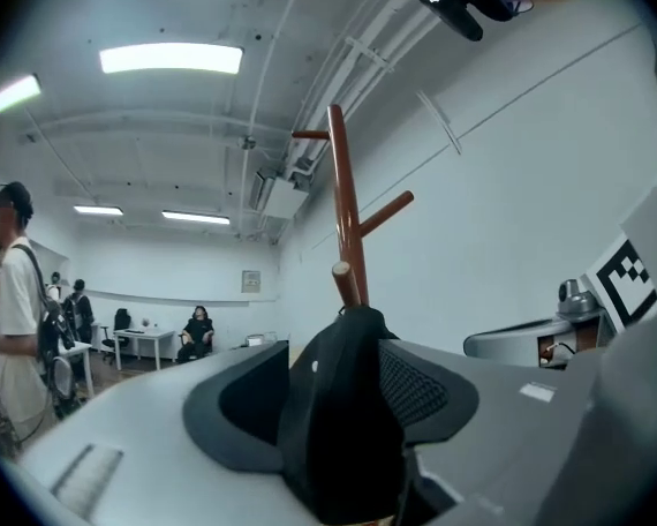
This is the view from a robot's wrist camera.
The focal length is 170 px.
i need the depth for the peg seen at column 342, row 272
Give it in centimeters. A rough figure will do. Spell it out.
Fourteen centimetres.
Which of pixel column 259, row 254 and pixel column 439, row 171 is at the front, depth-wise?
Pixel column 439, row 171.
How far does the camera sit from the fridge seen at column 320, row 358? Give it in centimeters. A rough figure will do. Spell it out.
Not in this picture.
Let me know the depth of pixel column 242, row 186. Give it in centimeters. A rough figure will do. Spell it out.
Two hundred twenty centimetres.
